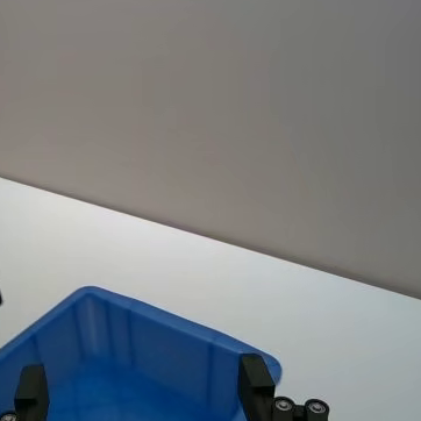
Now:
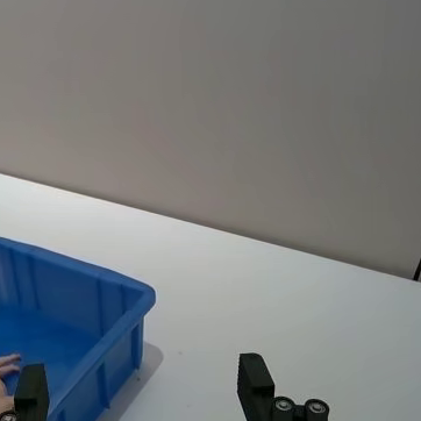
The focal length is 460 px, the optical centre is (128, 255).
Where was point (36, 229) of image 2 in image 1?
[123, 267]
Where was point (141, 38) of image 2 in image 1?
[246, 62]
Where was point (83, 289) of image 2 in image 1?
[191, 353]
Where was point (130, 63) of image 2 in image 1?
[232, 88]
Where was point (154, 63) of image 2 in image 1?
[260, 88]
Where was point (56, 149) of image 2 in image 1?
[142, 178]
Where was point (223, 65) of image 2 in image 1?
[345, 91]
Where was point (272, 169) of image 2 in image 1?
[399, 208]
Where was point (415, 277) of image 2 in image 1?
out of view
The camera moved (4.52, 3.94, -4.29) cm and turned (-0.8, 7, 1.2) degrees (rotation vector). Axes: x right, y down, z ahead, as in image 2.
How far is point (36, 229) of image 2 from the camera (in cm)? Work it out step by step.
In image 1: (123, 267)
Lens distortion: small
With the camera's turn undone = (123, 267) rotated by (0.8, -7, -1.2) degrees = (67, 261)
Disparity in y = 261 − 229 = 32 px
Pixels from centre = 261 − 255 = 6 px
Depth = (focal length × move down − pixels from centre × move ahead) / disparity = (460 × 3.94 − 6 × (-4.29)) / 32 = (1812.4 − (-25.74)) / 32 = 1838.14 / 32 = 57.4 cm
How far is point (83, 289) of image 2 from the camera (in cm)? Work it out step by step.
In image 1: (191, 353)
Lens distortion: small
With the camera's turn undone = (191, 353) rotated by (0.8, -7, -1.2) degrees = (136, 345)
Disparity in y = 345 − 289 = 56 px
Pixels from centre = 345 − 255 = 90 px
Depth = (focal length × move down − pixels from centre × move ahead) / disparity = (460 × 3.94 − 90 × (-4.29)) / 56 = (1812.4 − (-386.1)) / 56 = 2198.5 / 56 = 39.3 cm
